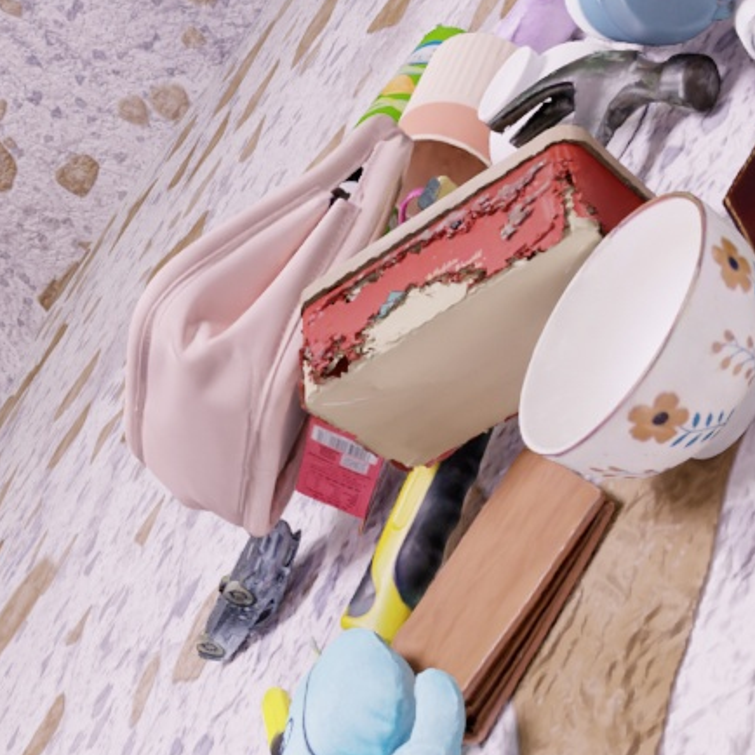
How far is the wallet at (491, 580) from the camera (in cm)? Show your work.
Endpoints: (614, 503), (466, 742)
True span ≈ 12.0 cm
Span in the image = √((614 - 466)² + (742 - 503)²) = 281 px
Focal length ≈ 1600 px
Depth = focal length · true span / span in the image = 1600 · 12.0 / 281 = 68.3 cm
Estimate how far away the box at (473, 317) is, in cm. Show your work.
Endpoints: (312, 417), (650, 193)
True span ≈ 18.0 cm
Span in the image = √((650 - 312)² + (417 - 193)²) = 405 px
Depth = focal length · true span / span in the image = 1600 · 18.0 / 405 = 71.1 cm
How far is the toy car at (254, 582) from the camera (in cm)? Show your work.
Endpoints: (292, 528), (206, 660)
True span ≈ 9.5 cm
Span in the image = √((292 - 206)² + (660 - 528)²) = 158 px
Depth = focal length · true span / span in the image = 1600 · 9.5 / 158 = 96.2 cm
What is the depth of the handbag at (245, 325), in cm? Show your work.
Endpoints: (375, 115), (229, 524)
True span ≈ 24.0 cm
Span in the image = √((375 - 229)² + (524 - 115)²) = 434 px
Depth = focal length · true span / span in the image = 1600 · 24.0 / 434 = 88.5 cm
